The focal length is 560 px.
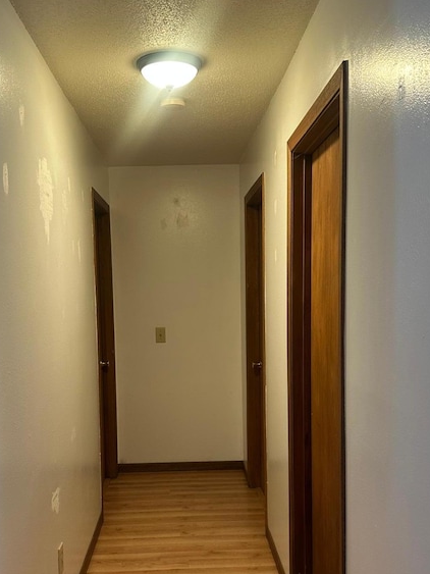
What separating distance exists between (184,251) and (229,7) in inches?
98.2

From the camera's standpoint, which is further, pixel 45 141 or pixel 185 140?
pixel 185 140

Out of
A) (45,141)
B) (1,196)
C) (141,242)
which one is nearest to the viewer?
(1,196)

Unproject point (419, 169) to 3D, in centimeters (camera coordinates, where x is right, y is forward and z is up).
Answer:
(39, 111, 22)

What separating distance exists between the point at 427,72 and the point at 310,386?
1463 mm

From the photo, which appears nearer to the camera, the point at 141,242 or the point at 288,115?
the point at 288,115

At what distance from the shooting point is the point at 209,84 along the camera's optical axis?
2.63 m

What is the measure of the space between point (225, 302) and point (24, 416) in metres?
2.70

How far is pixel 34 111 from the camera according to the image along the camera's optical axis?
2.07 m

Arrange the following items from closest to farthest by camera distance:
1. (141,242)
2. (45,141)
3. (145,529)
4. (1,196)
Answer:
(1,196), (45,141), (145,529), (141,242)

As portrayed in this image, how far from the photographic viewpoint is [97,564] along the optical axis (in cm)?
280

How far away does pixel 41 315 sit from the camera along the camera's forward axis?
203cm

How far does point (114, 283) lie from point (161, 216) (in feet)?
2.04

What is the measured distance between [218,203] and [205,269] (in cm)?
51

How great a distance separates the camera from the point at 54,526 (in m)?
2.08

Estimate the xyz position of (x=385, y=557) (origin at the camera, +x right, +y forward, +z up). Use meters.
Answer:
(0.39, 1.25, -0.62)

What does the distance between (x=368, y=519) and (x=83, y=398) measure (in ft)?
5.85

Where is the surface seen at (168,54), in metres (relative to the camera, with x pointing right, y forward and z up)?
(-0.18, 2.26, 0.89)

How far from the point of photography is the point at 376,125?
1.36m

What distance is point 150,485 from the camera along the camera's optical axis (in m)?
3.98

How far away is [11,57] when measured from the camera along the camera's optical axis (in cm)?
181

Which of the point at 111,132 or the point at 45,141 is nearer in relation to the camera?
the point at 45,141

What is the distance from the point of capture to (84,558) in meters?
2.67
